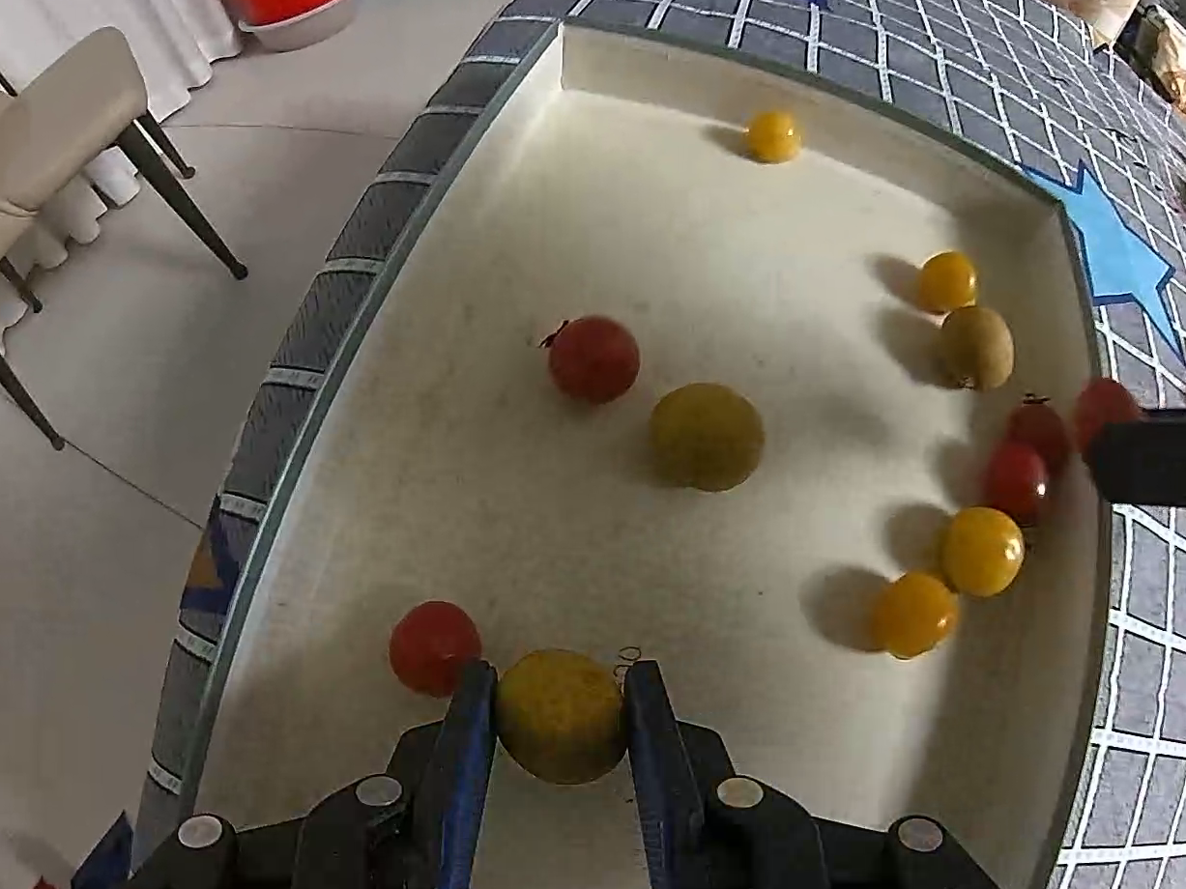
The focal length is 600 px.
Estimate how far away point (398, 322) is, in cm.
13.9
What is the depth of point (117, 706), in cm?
65.3
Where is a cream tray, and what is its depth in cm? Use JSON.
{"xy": [749, 69], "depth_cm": 15.6}
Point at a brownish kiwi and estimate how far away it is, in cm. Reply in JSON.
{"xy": [976, 348], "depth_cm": 13.6}
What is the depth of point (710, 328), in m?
0.157
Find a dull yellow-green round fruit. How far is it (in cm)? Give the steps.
Pixel: (706, 436)
Endpoints: (648, 437), (765, 437)
Apparent size = 765 − 648 = 117 px
Real size ≈ 2.7 cm
Depth = focal length × real size ÷ apparent size = 600 × 2.7 ÷ 117 = 13.8 cm
